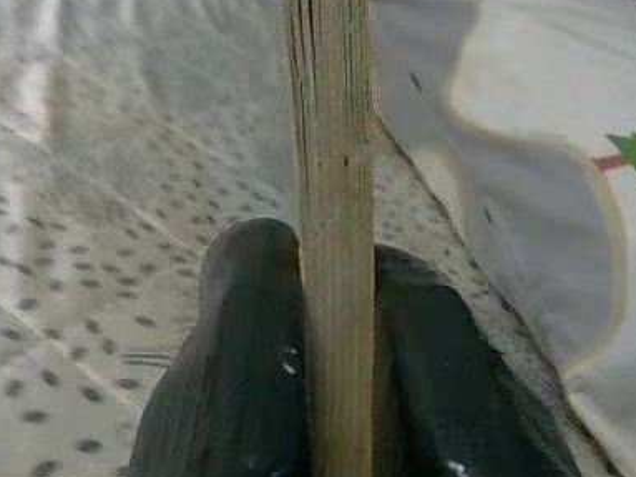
Prompt: For my depth test, please say which of the spot at (563, 457) and the spot at (508, 97) is the farther object. Answer in a sentence.
Response: The spot at (508, 97) lies farther out.

Prompt: What depth would a depth sensor at the camera report for the spot at (573, 80)? Tell me briefly.
Response: Estimated at 456 millimetres.

Prompt: The spot at (573, 77) and the spot at (573, 80): distance? Tell me briefly.
Response: Around 3 millimetres, point to point.

Prompt: Which object lies further away from the lens, the spot at (573, 77) or the spot at (244, 108)? Answer in a sentence.
Response: That would be the spot at (244, 108).

Prompt: Using depth, how far is the spot at (244, 108) from the spot at (578, 5)? Tell me briefly.
Response: Around 268 millimetres.

Prompt: Not the pixel distance, the real one: how far is the spot at (356, 328) from the spot at (563, 457)? Answer in a sentence.
Response: I get 23 millimetres.

Prompt: From where this photo was taken, how far away is the spot at (356, 328)? Tell me briefly.
Response: 71 millimetres or so.

